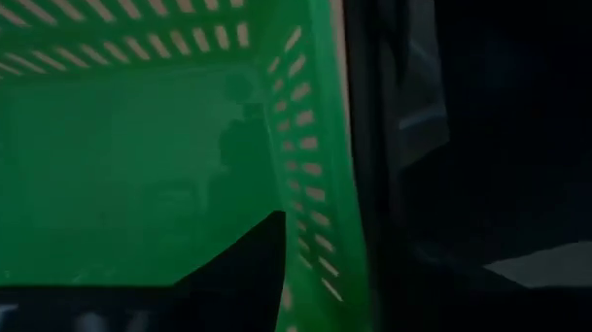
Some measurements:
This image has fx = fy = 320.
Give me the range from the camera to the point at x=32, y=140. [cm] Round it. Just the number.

13

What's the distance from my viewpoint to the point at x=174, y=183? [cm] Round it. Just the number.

14

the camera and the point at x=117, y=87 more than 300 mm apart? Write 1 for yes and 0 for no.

0

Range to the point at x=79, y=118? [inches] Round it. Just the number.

5

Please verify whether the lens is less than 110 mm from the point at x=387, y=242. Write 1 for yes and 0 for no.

1

